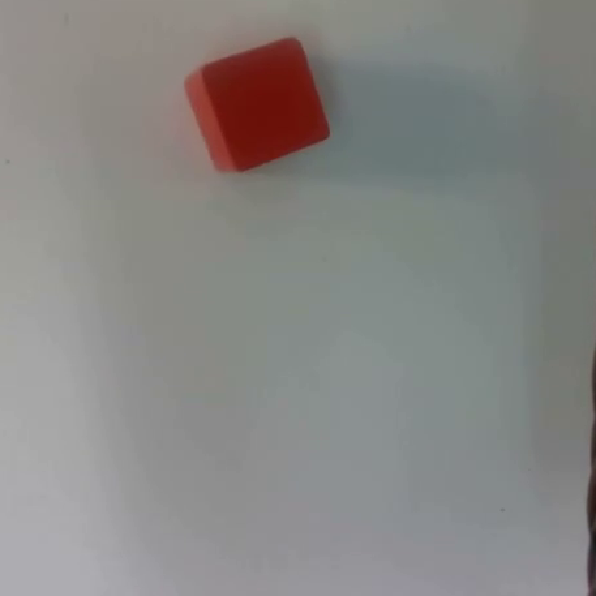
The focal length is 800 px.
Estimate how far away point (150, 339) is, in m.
0.24
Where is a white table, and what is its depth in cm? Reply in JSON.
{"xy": [281, 389], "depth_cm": 26.2}
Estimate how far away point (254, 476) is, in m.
0.26
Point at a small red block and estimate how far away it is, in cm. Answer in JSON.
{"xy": [258, 104], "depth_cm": 21.8}
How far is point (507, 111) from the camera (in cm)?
28.1
